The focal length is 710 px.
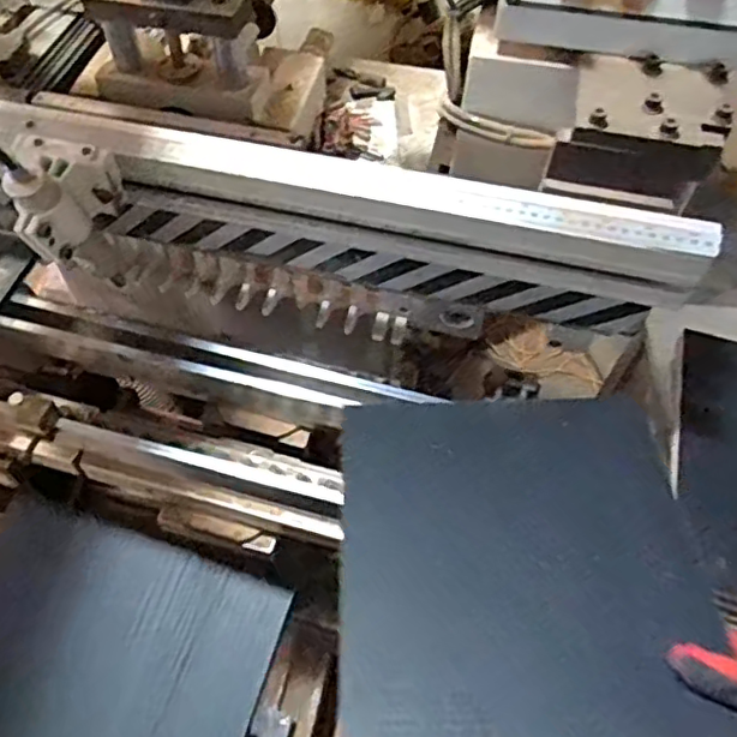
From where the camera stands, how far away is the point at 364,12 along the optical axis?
1.726 metres

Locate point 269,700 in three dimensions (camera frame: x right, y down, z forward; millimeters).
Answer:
(-156, 491, 1138)

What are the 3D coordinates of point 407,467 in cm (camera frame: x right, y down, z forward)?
(3.1, 8.3, 65.2)

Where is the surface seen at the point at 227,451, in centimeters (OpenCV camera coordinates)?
(-16.6, 9.2, 82.9)

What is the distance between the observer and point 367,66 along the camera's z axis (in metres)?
1.153

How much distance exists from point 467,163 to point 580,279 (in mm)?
224

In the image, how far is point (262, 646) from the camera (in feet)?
1.866

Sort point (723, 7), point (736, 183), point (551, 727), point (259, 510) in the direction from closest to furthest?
point (723, 7) < point (551, 727) < point (259, 510) < point (736, 183)

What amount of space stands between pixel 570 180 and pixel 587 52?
11.1 cm

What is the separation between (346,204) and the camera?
0.603 m

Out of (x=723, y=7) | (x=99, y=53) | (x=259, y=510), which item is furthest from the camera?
(x=99, y=53)

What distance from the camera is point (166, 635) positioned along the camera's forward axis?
581 millimetres

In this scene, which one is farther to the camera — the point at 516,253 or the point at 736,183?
the point at 736,183

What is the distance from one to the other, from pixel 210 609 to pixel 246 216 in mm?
335

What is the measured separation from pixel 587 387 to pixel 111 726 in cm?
144.9

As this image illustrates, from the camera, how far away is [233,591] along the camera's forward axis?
1.909 feet

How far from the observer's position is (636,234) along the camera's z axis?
1.865 ft

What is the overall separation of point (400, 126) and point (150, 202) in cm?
57.2

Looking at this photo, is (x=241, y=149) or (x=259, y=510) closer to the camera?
(x=241, y=149)

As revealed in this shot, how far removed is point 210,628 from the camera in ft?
1.894

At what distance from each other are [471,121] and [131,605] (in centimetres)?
51.5

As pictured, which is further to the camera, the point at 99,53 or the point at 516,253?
the point at 99,53

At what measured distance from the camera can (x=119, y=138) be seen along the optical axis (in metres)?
0.614
